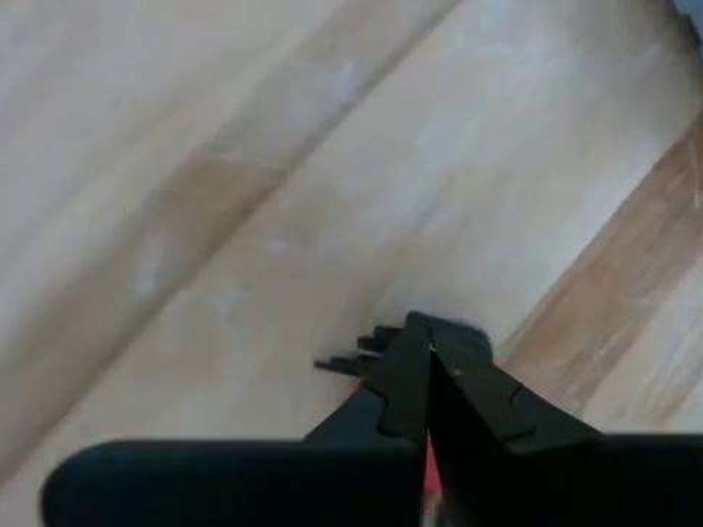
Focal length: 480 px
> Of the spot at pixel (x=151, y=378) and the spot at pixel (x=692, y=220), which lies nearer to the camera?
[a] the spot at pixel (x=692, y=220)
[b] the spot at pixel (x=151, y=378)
[b] the spot at pixel (x=151, y=378)
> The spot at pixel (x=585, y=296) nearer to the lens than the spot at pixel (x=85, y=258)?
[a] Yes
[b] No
[b] No
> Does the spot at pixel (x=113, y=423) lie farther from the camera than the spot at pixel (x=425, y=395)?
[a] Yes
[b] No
[a] Yes
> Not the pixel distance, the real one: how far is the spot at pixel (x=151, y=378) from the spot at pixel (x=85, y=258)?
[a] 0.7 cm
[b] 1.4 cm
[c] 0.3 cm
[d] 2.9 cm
[d] 2.9 cm
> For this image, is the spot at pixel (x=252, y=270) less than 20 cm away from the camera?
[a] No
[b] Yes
[b] Yes
